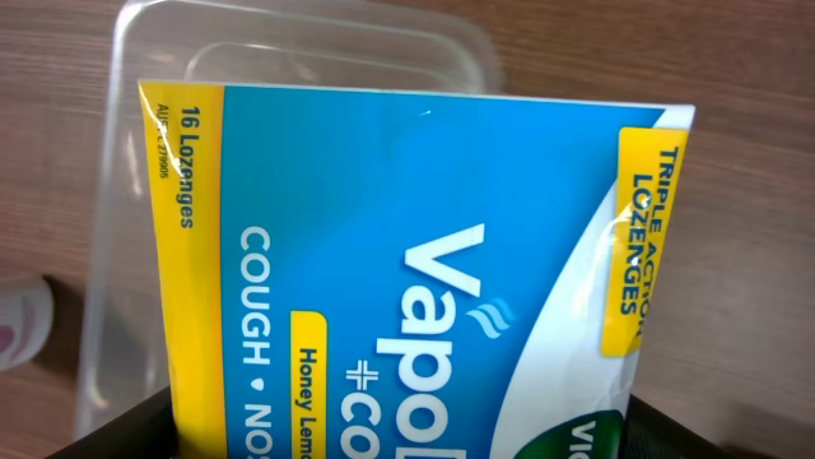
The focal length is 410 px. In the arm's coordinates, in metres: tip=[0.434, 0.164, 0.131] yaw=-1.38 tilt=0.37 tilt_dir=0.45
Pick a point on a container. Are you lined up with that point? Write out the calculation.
Container: at (296, 42)
Where the gripper would land: (402, 379)
Offset right in the picture ≈ -0.076 m
Offset up in the picture ≈ 0.130 m
Picture right, in the arm's axes = (cos(yaw), sin(yaw)) = (cos(-1.38), sin(-1.38)) = (0.190, -0.982)
Picture up, in the arm's axes = (-sin(yaw), cos(yaw)) = (0.982, 0.190)
Move = offset right × picture right + offset up × picture up = -0.076 × (0.190, -0.982) + 0.130 × (0.982, 0.190) = (0.113, 0.099) m
Goal = tip + move = (0.434, 0.164) + (0.113, 0.099) = (0.547, 0.263) m
Distance to move = √(0.113² + 0.099²) = 0.150 m
Lined up (within 0.02 m)? 0.150 ≥ 0.02, so no
